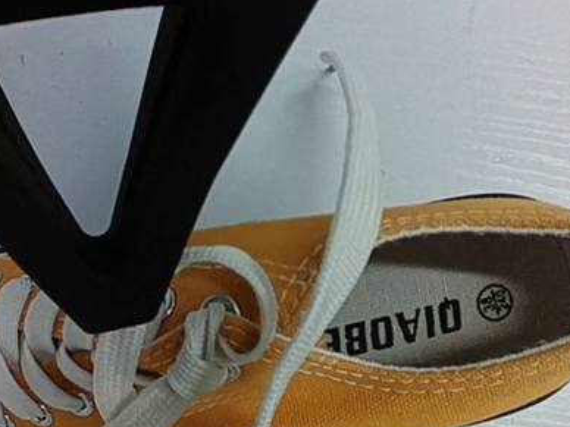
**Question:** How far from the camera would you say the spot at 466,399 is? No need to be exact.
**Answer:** around 4 inches

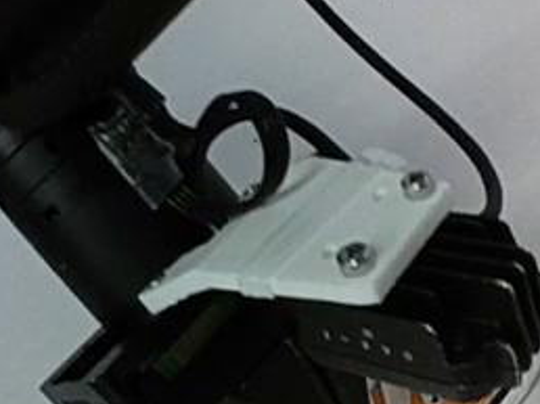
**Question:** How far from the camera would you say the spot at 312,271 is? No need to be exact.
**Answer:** around 6 inches

